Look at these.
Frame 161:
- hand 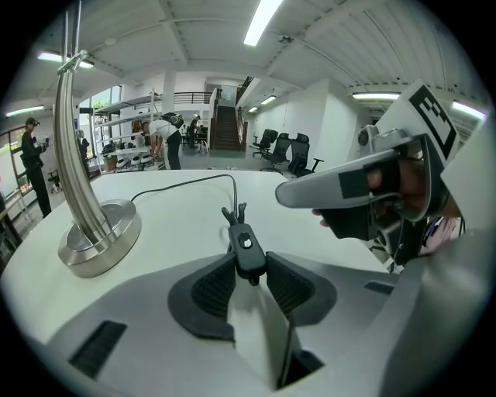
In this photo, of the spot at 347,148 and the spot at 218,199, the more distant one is the spot at 347,148.
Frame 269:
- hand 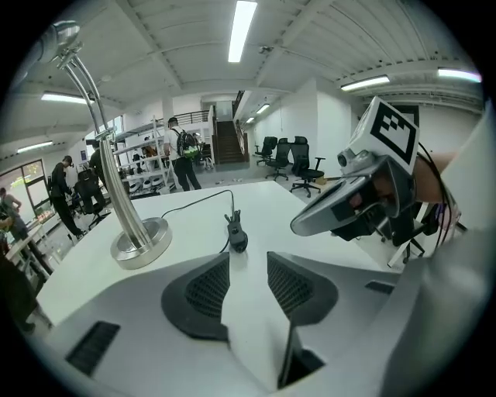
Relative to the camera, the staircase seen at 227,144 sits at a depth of 5.5 meters.
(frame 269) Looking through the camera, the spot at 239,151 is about 5.4 meters away.
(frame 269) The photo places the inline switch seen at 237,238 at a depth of 0.2 meters.
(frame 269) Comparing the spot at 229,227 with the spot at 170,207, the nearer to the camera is the spot at 229,227.
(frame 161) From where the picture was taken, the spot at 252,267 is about 0.1 meters away.
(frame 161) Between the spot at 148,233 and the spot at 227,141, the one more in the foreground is the spot at 148,233.
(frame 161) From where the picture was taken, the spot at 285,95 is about 3.3 meters away.
